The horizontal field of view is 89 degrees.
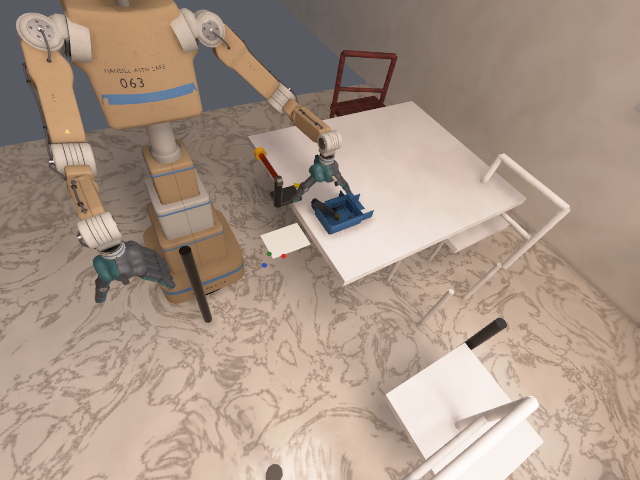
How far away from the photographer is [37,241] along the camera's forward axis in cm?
210.1

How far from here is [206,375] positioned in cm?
176.0

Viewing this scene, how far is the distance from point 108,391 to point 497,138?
3.239 m

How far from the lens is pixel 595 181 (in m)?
2.260

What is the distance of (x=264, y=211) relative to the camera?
8.229 ft

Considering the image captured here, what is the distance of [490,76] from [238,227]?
234.2cm

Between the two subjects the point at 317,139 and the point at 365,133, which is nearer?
the point at 317,139

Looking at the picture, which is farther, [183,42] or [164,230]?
[164,230]

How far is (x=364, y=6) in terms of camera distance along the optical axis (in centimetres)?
357.5

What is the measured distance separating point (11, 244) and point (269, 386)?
1865mm

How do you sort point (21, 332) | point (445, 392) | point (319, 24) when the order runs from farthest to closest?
1. point (319, 24)
2. point (21, 332)
3. point (445, 392)

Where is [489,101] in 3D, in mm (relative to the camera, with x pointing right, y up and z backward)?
(1411, 1153, -2719)

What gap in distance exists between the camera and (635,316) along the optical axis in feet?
7.607

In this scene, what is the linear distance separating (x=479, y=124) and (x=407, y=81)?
3.166ft

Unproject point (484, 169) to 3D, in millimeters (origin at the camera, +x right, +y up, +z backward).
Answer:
(969, 415, -1924)

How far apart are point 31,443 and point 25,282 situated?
2.993ft

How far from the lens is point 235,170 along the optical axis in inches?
107.67

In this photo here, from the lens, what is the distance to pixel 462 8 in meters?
2.659

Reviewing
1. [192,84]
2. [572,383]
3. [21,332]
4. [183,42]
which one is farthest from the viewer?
[572,383]

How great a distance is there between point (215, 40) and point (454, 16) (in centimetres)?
249.4

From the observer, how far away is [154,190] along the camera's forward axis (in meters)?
1.586

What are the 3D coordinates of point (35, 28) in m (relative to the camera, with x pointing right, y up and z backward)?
(-0.775, 0.576, -0.890)

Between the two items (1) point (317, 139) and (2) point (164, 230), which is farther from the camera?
(2) point (164, 230)
